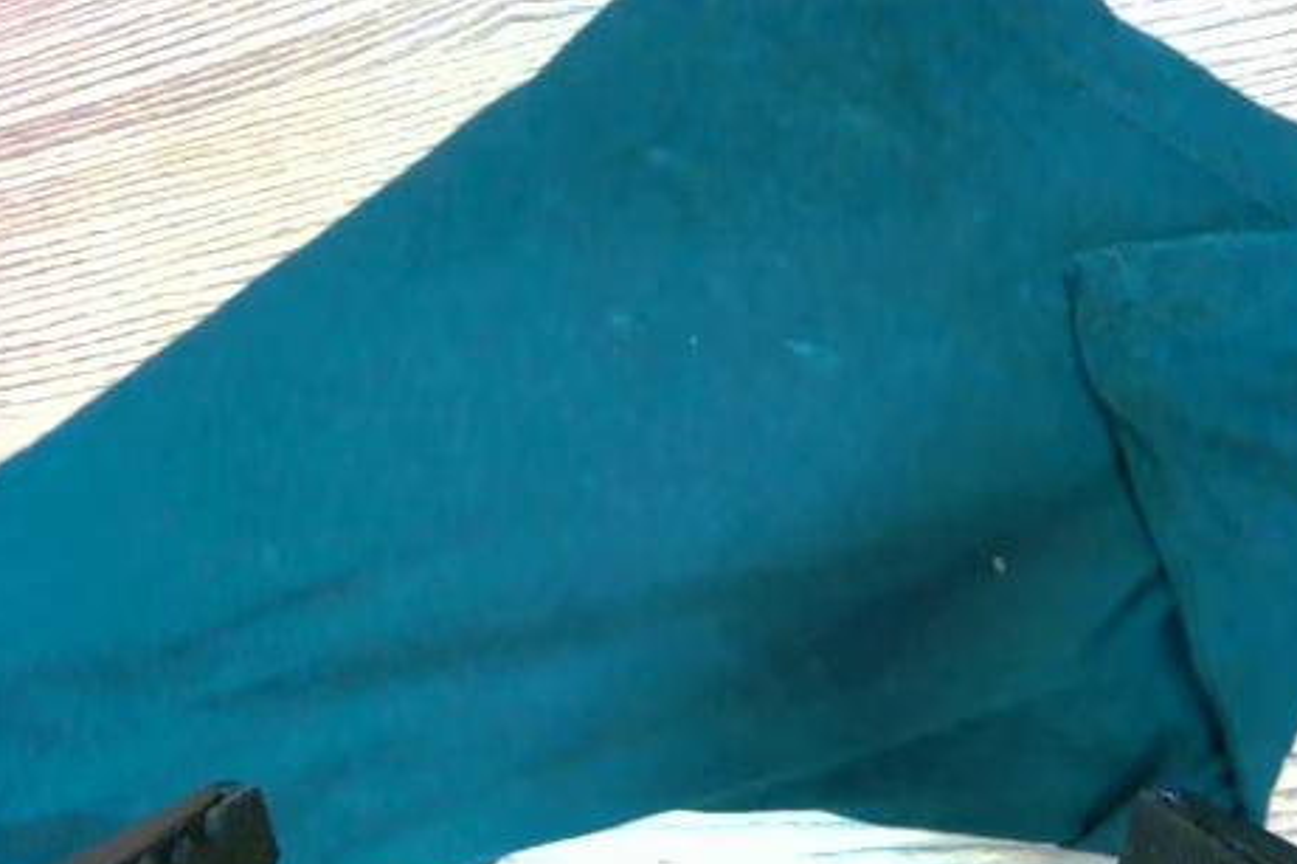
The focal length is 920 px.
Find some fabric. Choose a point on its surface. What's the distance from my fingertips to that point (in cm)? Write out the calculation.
Where the fingertips would meet: pixel (693, 835), depth ≈ 9.5 cm
Fabric: pixel (825, 446), depth ≈ 24.8 cm
Ahead = object depth − fingertip depth = 24.8 − 9.5 = 15.3 cm
Right of the fingertips ≈ 3.6 cm
Down from the fingertips ≈ -4.9 cm
Straight-line distance = √(ahead² + right² + down²) = √(15.3² + 3.6² + (-4.9)²) = 16.5 cm
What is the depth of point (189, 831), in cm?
8.1
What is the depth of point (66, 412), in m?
0.293
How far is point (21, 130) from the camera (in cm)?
29.6
